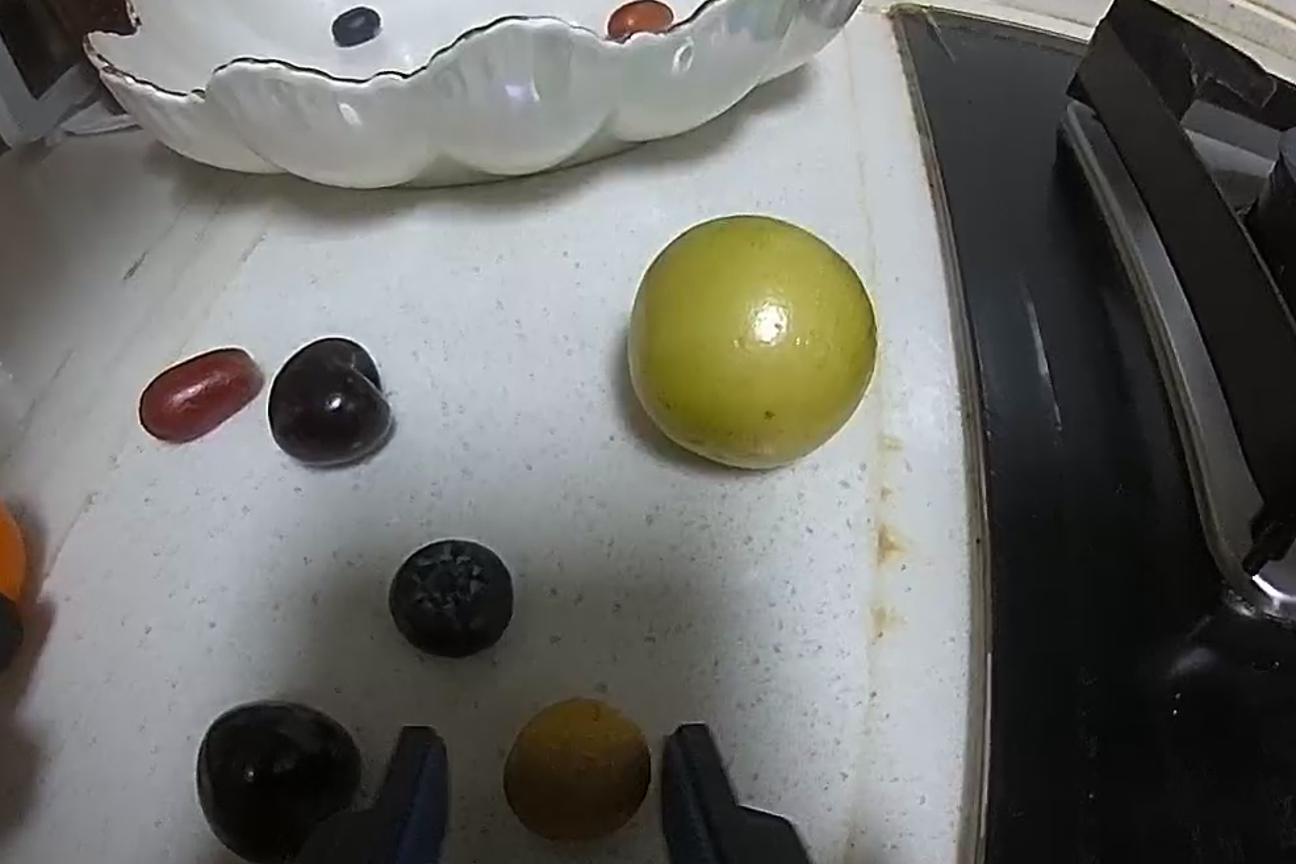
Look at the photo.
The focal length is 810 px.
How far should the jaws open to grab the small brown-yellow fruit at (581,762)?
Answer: 0.021m
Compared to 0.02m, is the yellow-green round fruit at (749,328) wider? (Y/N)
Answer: Y
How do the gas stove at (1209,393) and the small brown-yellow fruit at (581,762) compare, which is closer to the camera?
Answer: The small brown-yellow fruit
